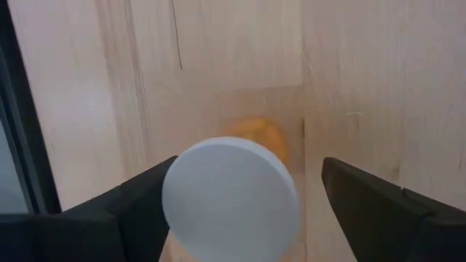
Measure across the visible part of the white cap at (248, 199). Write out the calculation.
Physical size ≈ 4.3 cm
Endpoints: (162, 199), (298, 199)
Size in the image = 298 − 162 = 136 px
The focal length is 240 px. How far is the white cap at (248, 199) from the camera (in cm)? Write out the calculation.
Distance = focal length × physical size ÷ size in the image = 240 × 4.3 ÷ 136 = 7.6 cm
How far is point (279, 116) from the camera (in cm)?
12.5
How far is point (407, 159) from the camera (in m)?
0.113
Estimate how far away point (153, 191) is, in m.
0.076
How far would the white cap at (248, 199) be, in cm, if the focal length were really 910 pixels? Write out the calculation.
Distance = focal length × physical size ÷ size in the image = 910 × 4.3 ÷ 136 = 28.8 cm
